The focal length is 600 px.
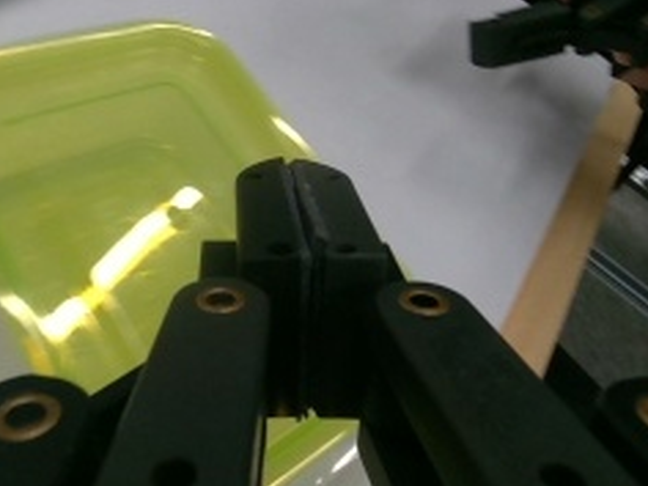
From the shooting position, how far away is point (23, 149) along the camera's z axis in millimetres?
213

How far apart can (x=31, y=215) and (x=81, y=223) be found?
1.7cm

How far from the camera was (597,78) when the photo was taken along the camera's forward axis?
441 mm

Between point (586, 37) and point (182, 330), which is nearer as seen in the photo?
point (182, 330)

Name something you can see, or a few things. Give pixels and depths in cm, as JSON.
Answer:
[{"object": "container", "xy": [78, 155], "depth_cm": 22.1}]

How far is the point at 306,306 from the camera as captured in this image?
0.086 meters

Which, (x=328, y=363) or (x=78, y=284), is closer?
(x=328, y=363)

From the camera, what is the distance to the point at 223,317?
0.073 metres

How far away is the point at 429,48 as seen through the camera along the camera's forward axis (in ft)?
1.210

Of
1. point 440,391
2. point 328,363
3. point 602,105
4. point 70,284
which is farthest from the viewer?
point 602,105

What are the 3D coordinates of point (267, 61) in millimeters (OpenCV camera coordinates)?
(-29, -92, 299)

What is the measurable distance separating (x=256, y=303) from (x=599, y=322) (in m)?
1.374

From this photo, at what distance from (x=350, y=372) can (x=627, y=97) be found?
17.69 inches

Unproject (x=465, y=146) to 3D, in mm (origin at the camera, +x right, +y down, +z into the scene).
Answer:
(74, -52, 330)

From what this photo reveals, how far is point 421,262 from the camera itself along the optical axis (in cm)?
27.1

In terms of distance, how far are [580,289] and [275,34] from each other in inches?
47.02

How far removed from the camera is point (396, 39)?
1.177ft

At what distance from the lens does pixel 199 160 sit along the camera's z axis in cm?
24.6
